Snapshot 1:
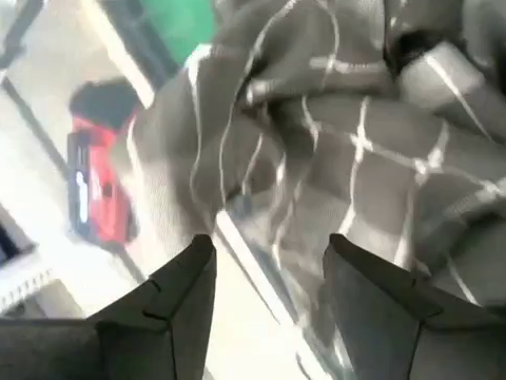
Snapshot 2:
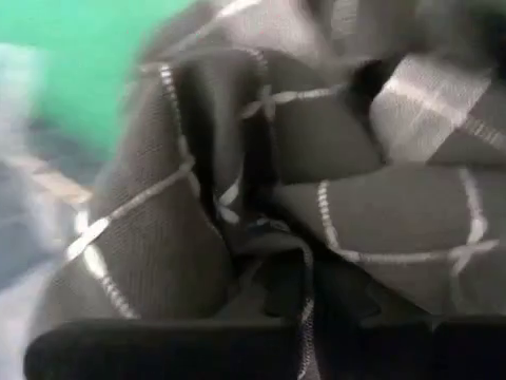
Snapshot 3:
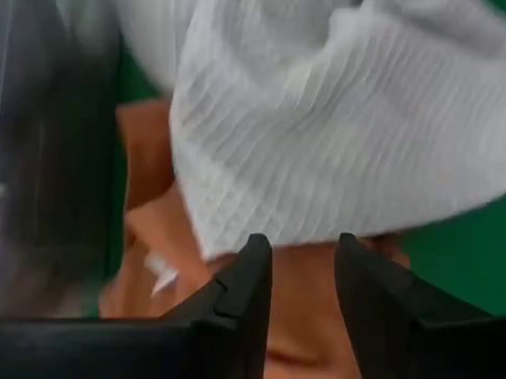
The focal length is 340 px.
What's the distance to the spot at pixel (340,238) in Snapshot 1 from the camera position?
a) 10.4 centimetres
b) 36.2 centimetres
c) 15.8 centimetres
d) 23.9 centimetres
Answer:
a) 10.4 centimetres
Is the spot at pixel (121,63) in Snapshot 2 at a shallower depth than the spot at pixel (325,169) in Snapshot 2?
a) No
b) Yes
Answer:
a) No
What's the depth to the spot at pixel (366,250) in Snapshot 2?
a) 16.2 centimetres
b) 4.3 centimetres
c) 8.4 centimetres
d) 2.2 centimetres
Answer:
c) 8.4 centimetres
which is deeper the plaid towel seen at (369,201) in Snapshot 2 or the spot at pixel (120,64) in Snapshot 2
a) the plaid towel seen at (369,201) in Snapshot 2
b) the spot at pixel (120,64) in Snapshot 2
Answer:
b) the spot at pixel (120,64) in Snapshot 2
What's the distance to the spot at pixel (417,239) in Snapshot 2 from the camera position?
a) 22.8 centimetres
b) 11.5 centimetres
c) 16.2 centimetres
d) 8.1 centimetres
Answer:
d) 8.1 centimetres
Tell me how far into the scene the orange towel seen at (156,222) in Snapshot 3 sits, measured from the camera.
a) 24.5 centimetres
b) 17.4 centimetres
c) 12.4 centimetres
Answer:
b) 17.4 centimetres
